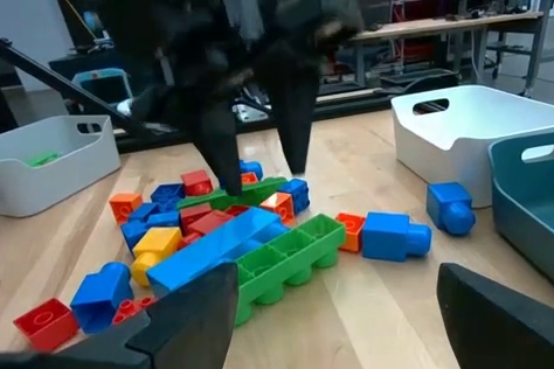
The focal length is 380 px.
Suppose a depth sensor's output is colored so far things are bright and near things are dark. Which of the small red block located at (47,325) or the small blue block located at (293,187) shows up brighter? Answer in JSON.
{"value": "the small blue block"}
If you index the photo as a matrix with rows counted from the top, does the small orange square block located at (353,246) sit in an earlier row than the small blue block located at (293,187)? Answer in JSON.
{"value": "no"}
Would shifting the gripper slightly leftward, as seen by the camera, bring it nearer to the small red block located at (47,325)? Answer in JSON.
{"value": "yes"}
If a scanner read the photo column by column starting from the right, which would it reach first: the small red block located at (47,325) or the small blue block located at (293,187)? Answer in JSON.
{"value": "the small blue block"}
